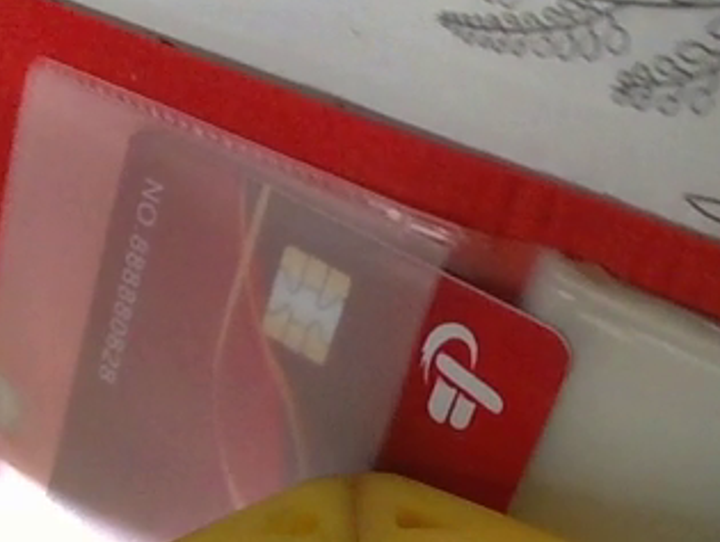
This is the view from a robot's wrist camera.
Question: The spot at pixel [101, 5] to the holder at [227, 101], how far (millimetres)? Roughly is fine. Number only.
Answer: 22

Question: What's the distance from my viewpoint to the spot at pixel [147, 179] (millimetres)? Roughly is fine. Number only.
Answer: 103

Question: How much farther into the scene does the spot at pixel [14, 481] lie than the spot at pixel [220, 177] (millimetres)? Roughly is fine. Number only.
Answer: 27

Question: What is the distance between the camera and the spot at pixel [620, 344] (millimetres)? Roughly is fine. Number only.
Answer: 84

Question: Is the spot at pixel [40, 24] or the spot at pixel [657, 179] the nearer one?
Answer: spot at pixel [657, 179]

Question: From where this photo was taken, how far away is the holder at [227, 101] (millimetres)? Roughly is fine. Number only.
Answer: 97

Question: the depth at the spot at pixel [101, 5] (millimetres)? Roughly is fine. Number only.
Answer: 103

